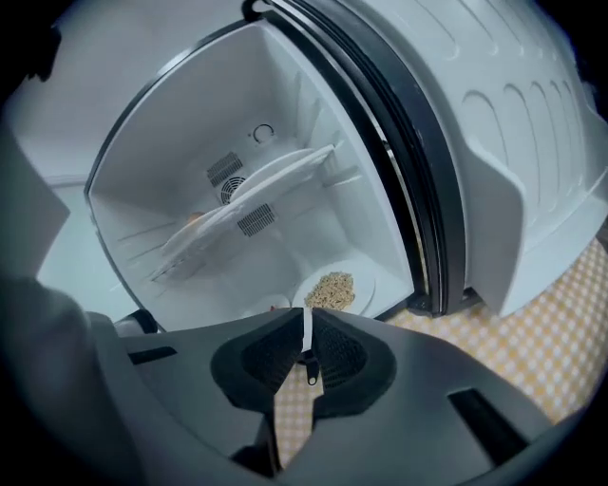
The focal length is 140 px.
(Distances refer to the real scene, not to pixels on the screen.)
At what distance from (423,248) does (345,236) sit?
0.23 metres

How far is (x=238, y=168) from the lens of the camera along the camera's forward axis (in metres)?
0.29

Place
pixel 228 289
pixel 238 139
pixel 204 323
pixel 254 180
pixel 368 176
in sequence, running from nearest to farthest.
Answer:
pixel 368 176
pixel 254 180
pixel 204 323
pixel 238 139
pixel 228 289

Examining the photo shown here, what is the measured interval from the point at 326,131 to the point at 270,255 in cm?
29.4

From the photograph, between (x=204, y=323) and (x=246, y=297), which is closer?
(x=204, y=323)

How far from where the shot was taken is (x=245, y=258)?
35.3 cm

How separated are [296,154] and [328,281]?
0.24 metres

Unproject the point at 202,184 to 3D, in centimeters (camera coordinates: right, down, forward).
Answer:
(-24.8, -13.2, 29.2)

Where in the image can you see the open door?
(513, 142)

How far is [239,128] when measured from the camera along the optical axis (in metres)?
0.26

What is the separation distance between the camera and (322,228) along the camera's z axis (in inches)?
13.55

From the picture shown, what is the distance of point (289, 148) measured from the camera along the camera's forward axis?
0.29 metres

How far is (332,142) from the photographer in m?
0.15

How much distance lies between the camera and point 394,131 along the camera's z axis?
7.7 centimetres

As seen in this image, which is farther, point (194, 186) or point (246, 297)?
point (246, 297)

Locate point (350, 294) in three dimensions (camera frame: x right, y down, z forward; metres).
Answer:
(0.074, 0.092, 0.225)

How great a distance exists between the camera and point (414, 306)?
17.6 centimetres

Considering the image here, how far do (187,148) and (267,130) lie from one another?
0.578 ft
